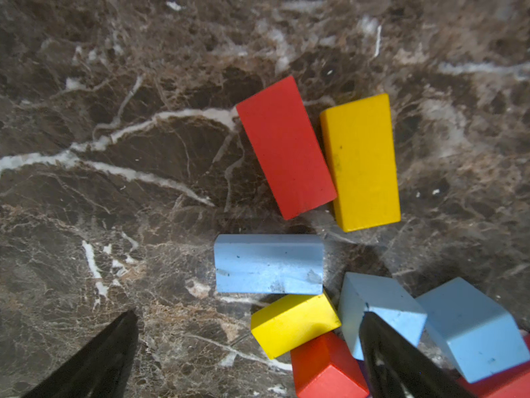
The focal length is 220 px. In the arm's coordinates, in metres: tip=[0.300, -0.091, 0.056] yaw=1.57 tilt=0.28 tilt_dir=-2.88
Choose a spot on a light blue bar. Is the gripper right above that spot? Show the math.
Light blue bar: at (260, 263)
Spot straight below the gripper: (252, 282)
Offset right in the picture ≈ 0.004 m
Offset up in the picture ≈ 0.011 m
Picture right, in the arm's axes = (cos(yaw), sin(yaw)) = (cos(1.57), sin(1.57)) = (0.001, 1.000)
Picture up, in the arm's axes = (-sin(yaw), cos(yaw)) = (-1.000, 0.001)
Move = offset right × picture right + offset up × picture up = 0.004 × (0.001, 1.000) + 0.011 × (-1.000, 0.001) = (-0.011, 0.004) m
Target = tip + move = (0.300, -0.091) + (-0.011, 0.004) = (0.289, -0.087) m
Distance to move = √((-0.011)² + 0.004²) = 0.012 m
Lined up (within 0.02 m)? 0.012 < 0.02, so yes
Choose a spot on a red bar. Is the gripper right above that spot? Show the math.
Red bar: at (273, 115)
Spot straight below the gripper: (252, 282)
Offset right in the picture ≈ 0.010 m
Offset up in the picture ≈ 0.084 m
Picture right, in the arm's axes = (cos(yaw), sin(yaw)) = (cos(1.57), sin(1.57)) = (0.001, 1.000)
Picture up, in the arm's axes = (-sin(yaw), cos(yaw)) = (-1.000, 0.001)
Move = offset right × picture right + offset up × picture up = 0.010 × (0.001, 1.000) + 0.084 × (-1.000, 0.001) = (-0.084, 0.010) m
Target = tip + move = (0.300, -0.091) + (-0.084, 0.010) = (0.216, -0.081) m
Distance to move = √((-0.084)² + 0.010²) = 0.085 m
Lined up (within 0.02 m)? 0.085 ≥ 0.02, so no
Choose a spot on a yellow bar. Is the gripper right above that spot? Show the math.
Yellow bar: at (355, 123)
Spot straight below the gripper: (252, 282)
Offset right in the picture ≈ 0.048 m
Offset up in the picture ≈ 0.080 m
Picture right, in the arm's axes = (cos(yaw), sin(yaw)) = (cos(1.57), sin(1.57)) = (0.001, 1.000)
Picture up, in the arm's axes = (-sin(yaw), cos(yaw)) = (-1.000, 0.001)
Move = offset right × picture right + offset up × picture up = 0.048 × (0.001, 1.000) + 0.080 × (-1.000, 0.001) = (-0.080, 0.048) m
Target = tip + move = (0.300, -0.091) + (-0.080, 0.048) = (0.220, -0.043) m
Distance to move = √((-0.080)² + 0.048²) = 0.093 m
Lined up (within 0.02 m)? 0.093 ≥ 0.02, so no
